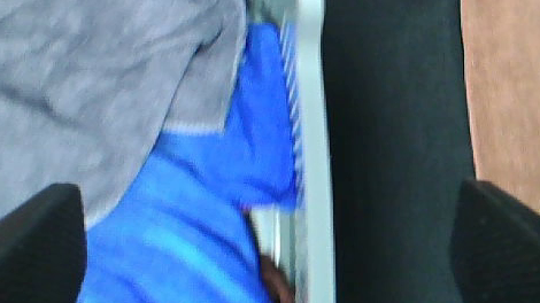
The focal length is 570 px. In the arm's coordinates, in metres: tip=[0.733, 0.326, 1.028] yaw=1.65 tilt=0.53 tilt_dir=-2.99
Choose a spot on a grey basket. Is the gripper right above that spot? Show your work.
Grey basket: at (306, 53)
Going straight down, the gripper lands at: (275, 185)
Offset right in the picture ≈ 0.014 m
Offset up in the picture ≈ 0.060 m
Picture right, in the arm's axes = (cos(yaw), sin(yaw)) = (cos(1.65), sin(1.65)) = (-0.079, 0.997)
Picture up, in the arm's axes = (-sin(yaw), cos(yaw)) = (-0.997, -0.079)
Move = offset right × picture right + offset up × picture up = 0.014 × (-0.079, 0.997) + 0.060 × (-0.997, -0.079) = (-0.061, 0.009) m
Target = tip + move = (0.733, 0.326) + (-0.061, 0.009) = (0.672, 0.335) m
Length of the move = √((-0.061)² + 0.009²) = 0.062 m
Lined up (within 0.02 m)? 0.062 ≥ 0.02, so no
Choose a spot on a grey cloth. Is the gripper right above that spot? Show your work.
Grey cloth: at (66, 77)
Going straight down, the gripper lands at: (275, 185)
Offset right in the picture ≈ -0.132 m
Offset up in the picture ≈ 0.066 m
Picture right, in the arm's axes = (cos(yaw), sin(yaw)) = (cos(1.65), sin(1.65)) = (-0.079, 0.997)
Picture up, in the arm's axes = (-sin(yaw), cos(yaw)) = (-0.997, -0.079)
Move = offset right × picture right + offset up × picture up = -0.132 × (-0.079, 0.997) + 0.066 × (-0.997, -0.079) = (-0.055, -0.137) m
Target = tip + move = (0.733, 0.326) + (-0.055, -0.137) = (0.678, 0.189) m
Length of the move = √((-0.055)² + (-0.137)²) = 0.148 m
Lined up (within 0.02 m)? 0.148 ≥ 0.02, so no
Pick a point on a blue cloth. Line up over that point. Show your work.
Blue cloth: at (180, 284)
Going straight down, the gripper lands at: (275, 185)
Offset right in the picture ≈ -0.054 m
Offset up in the picture ≈ -0.055 m
Picture right, in the arm's axes = (cos(yaw), sin(yaw)) = (cos(1.65), sin(1.65)) = (-0.079, 0.997)
Picture up, in the arm's axes = (-sin(yaw), cos(yaw)) = (-0.997, -0.079)
Move = offset right × picture right + offset up × picture up = -0.054 × (-0.079, 0.997) + (-0.055) × (-0.997, -0.079) = (0.059, -0.049) m
Target = tip + move = (0.733, 0.326) + (0.059, -0.049) = (0.792, 0.277) m
Length of the move = √(0.059² + (-0.049)²) = 0.077 m
Lined up to begin with (within 0.02 m)? 0.077 ≥ 0.02, so no
